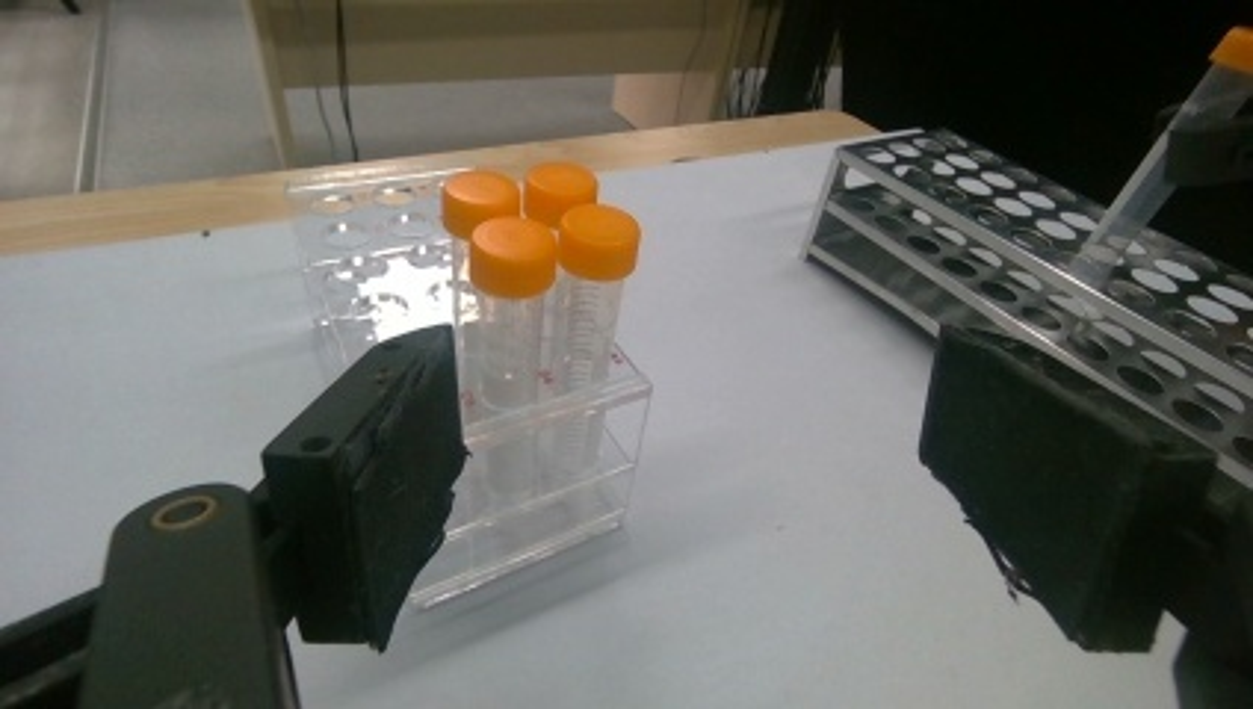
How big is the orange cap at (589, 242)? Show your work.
Real span ≈ 1.9 cm
Endpoints: (560, 242), (636, 242)
Span in pixels = 636 − 560 = 76 px
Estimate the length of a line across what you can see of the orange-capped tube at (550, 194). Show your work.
Real span ≈ 1.9 cm
Endpoints: (524, 194), (595, 194)
Span in pixels = 595 − 524 = 71 px
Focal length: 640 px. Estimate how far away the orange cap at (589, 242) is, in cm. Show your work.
Distance = focal length × real span / span in pixels = 640 × 1.9 / 76 = 16.0 cm
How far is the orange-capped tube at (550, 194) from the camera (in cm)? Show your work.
Distance = focal length × real span / span in pixels = 640 × 1.9 / 71 = 17.1 cm
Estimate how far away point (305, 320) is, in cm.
30.1
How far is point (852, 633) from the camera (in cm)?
21.9
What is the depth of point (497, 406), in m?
0.181
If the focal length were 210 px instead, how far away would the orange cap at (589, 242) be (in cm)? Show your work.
Distance = focal length × real span / span in pixels = 210 × 1.9 / 76 = 5.2 cm
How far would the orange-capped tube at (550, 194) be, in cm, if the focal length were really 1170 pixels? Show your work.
Distance = focal length × real span / span in pixels = 1170 × 1.9 / 71 = 31.3 cm
